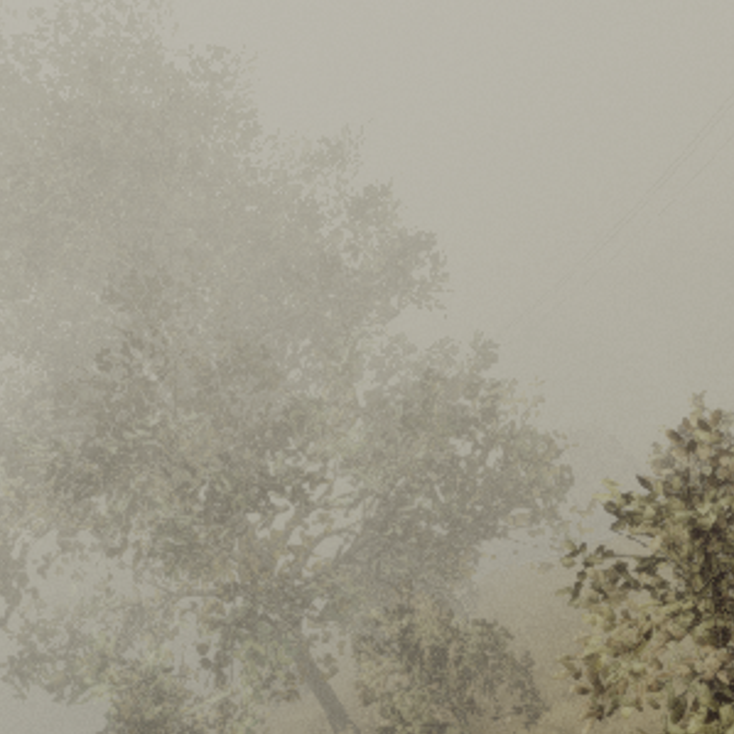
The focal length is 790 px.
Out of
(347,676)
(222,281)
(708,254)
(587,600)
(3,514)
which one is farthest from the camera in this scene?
(708,254)

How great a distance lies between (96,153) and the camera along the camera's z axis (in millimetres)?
15247

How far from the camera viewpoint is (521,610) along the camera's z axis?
22.5m

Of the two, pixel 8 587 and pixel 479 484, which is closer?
pixel 479 484

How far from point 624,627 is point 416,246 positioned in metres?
16.5

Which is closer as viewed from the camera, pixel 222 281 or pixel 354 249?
pixel 354 249

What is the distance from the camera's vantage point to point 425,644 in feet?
43.4

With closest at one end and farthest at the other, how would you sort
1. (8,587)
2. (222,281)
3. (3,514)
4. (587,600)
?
(587,600)
(3,514)
(8,587)
(222,281)

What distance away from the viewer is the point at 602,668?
6776mm

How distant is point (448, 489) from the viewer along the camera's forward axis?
54.3 feet

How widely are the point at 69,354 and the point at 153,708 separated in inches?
405

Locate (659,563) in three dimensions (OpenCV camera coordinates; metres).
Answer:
(2.30, 1.57, 7.27)

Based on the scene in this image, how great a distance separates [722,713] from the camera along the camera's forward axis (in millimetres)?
5539

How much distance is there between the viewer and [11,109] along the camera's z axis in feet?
57.1

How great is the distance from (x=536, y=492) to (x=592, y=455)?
2988 cm

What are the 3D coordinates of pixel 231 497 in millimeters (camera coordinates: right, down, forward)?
(-2317, 2098, 12955)

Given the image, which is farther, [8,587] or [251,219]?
[251,219]
